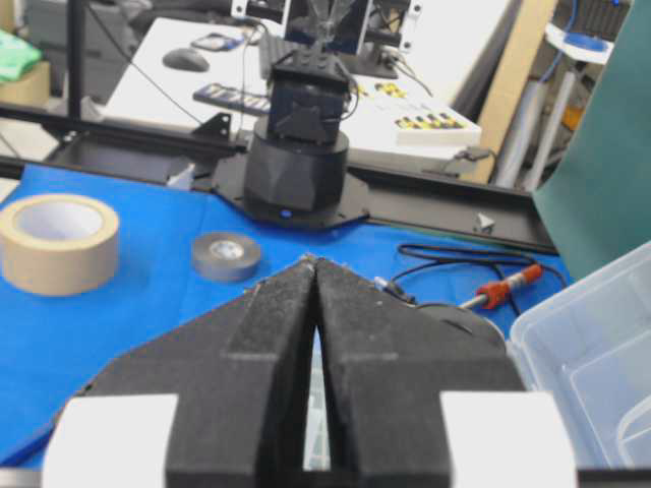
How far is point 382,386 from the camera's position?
0.09 metres

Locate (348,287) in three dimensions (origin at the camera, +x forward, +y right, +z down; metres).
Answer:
(0.129, 0.005, 0.007)

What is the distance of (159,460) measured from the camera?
2.93 inches

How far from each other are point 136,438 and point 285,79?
634mm

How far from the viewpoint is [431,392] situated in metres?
0.08

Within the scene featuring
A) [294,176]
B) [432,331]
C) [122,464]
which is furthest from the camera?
[294,176]

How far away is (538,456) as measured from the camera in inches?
2.93

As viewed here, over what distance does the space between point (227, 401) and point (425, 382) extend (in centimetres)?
2.5

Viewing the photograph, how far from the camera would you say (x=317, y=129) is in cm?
70.7

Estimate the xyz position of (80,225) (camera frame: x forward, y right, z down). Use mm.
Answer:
(649, -236, -28)

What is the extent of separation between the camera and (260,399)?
7.9 centimetres

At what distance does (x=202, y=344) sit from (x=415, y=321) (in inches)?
1.36

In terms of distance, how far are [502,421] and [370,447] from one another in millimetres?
18

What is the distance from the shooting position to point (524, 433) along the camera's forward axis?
78 millimetres

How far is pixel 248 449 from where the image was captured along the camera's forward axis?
75 mm

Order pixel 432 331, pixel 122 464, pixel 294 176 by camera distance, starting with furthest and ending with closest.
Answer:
pixel 294 176
pixel 432 331
pixel 122 464

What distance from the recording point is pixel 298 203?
2.471ft

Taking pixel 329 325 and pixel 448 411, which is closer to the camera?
pixel 448 411

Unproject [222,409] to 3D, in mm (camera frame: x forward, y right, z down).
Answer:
(78, -12, 18)

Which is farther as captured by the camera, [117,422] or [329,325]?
[329,325]

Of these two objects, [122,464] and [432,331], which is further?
[432,331]
